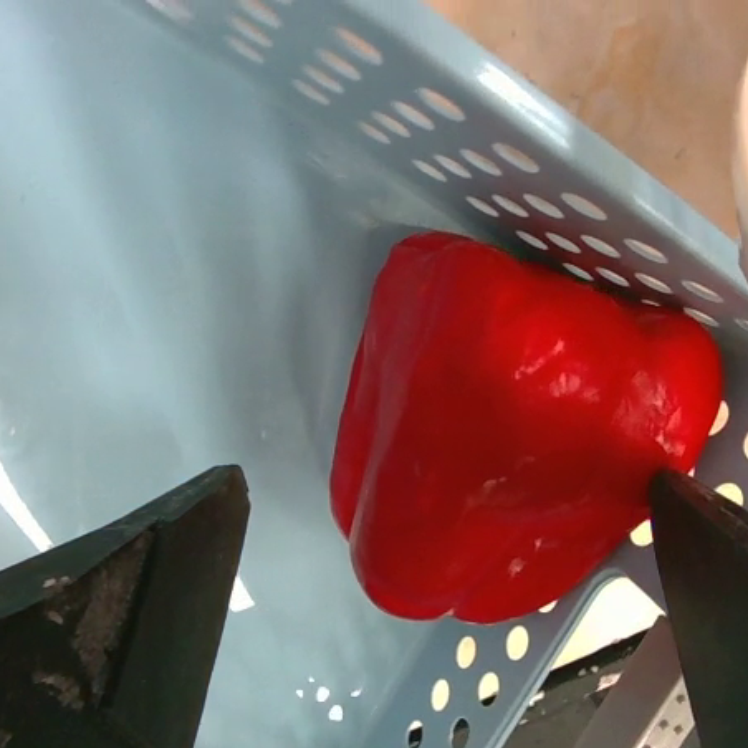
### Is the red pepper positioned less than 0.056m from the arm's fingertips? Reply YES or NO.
YES.

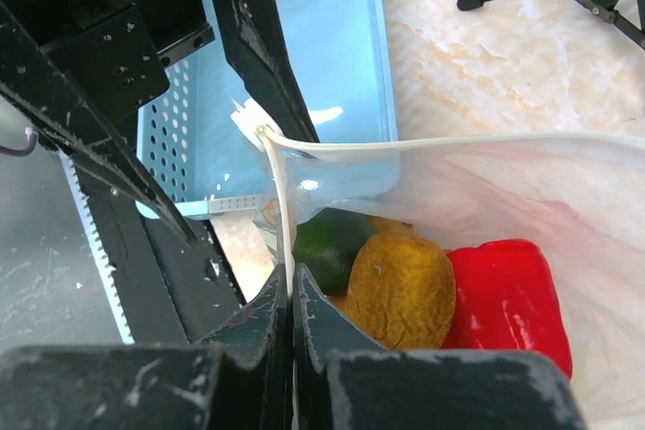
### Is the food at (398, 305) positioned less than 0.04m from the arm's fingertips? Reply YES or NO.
NO.

